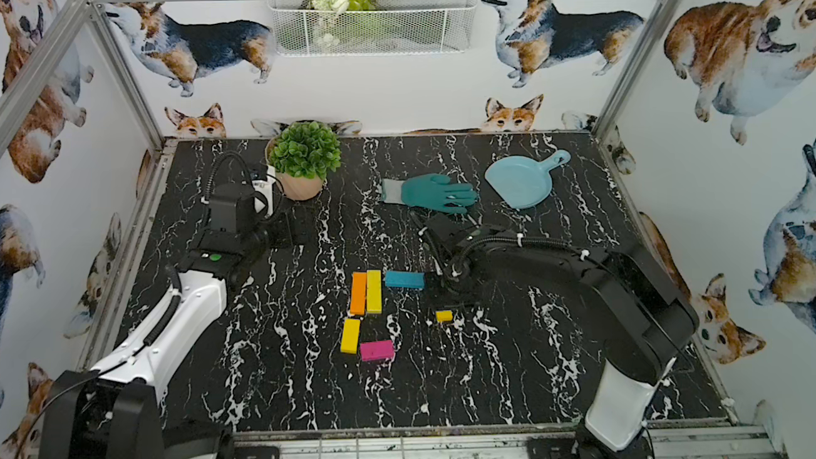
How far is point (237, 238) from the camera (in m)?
0.659
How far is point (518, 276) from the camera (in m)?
0.625
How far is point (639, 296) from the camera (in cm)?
55.2
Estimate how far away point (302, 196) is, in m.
1.089
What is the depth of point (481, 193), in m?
1.119
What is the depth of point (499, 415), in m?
0.810
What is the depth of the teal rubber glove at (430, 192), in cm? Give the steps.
True size ≈ 22.9 cm
Opposite edges: (381, 189), (478, 196)
Size in pixels = sqrt((478 - 381)^2 + (196 - 189)^2) = 97 px
Focal length ≈ 470 px
Distance = focal length * true size / size in pixels = 470 * 22.9 / 97 = 111.0 cm
